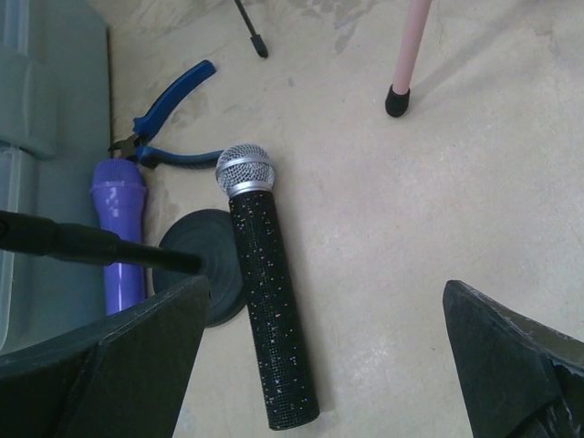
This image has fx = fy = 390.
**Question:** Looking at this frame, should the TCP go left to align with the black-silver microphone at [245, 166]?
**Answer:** yep

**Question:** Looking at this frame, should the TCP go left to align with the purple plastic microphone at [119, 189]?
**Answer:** yep

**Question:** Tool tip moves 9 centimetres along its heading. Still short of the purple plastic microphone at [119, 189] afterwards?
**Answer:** yep

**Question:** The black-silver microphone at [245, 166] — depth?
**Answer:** around 32.7 centimetres

